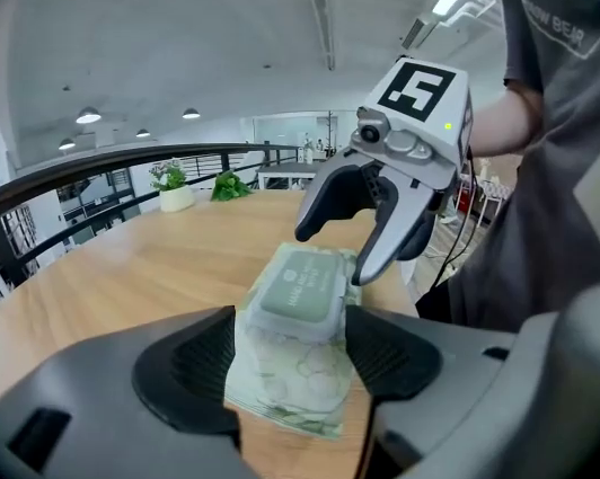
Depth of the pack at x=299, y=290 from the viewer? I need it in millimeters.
141 mm.
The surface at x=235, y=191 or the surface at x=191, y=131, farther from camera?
The surface at x=191, y=131.
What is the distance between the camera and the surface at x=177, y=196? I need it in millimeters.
507 mm.
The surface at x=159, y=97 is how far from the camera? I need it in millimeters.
2787 mm.
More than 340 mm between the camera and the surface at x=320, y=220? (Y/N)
N.
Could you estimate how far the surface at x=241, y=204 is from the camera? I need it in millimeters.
562 mm.
